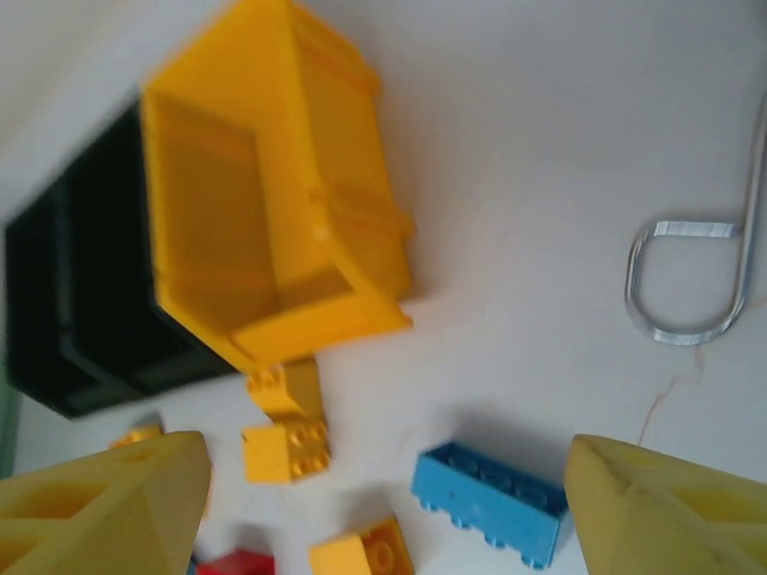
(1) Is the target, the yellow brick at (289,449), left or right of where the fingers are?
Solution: Left
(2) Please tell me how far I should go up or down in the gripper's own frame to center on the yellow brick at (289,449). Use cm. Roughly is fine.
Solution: Down by 12 cm
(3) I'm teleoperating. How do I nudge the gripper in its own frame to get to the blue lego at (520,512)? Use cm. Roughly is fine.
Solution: Right by 5 cm, down by 9 cm, forward by 6 cm
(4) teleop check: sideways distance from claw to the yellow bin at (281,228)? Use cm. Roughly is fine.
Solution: Left by 7 cm
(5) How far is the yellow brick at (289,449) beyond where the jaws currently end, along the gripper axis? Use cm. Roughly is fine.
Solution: 12 cm
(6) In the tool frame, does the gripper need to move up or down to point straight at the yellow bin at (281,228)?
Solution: Down
